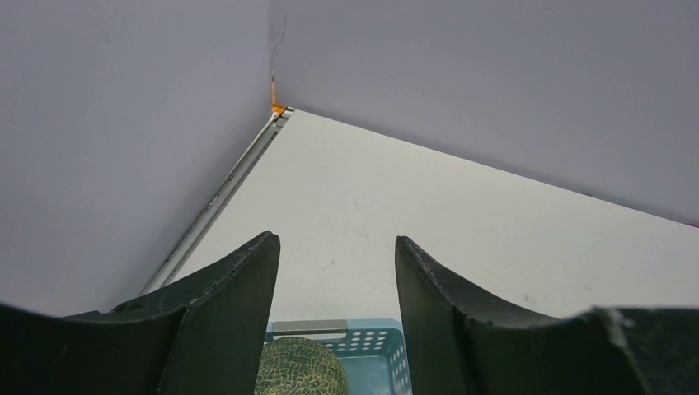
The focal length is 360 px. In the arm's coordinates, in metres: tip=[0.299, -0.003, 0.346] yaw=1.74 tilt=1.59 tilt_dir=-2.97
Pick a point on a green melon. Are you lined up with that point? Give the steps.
Green melon: at (302, 370)
Spot straight below the gripper: (315, 380)
Offset right in the picture ≈ -0.012 m
Offset up in the picture ≈ 0.007 m
Picture right, in the arm's axes = (cos(yaw), sin(yaw)) = (cos(1.74), sin(1.74)) = (-0.168, 0.986)
Picture up, in the arm's axes = (-sin(yaw), cos(yaw)) = (-0.986, -0.168)
Move = offset right * picture right + offset up * picture up = -0.012 * (-0.168, 0.986) + 0.007 * (-0.986, -0.168) = (-0.005, -0.013) m
Target = tip + move = (0.299, -0.003) + (-0.005, -0.013) = (0.294, -0.016) m
Length of the move = sqrt((-0.005)^2 + (-0.013)^2) = 0.014 m
Lined up (within 0.02 m)? 0.014 < 0.02, so yes
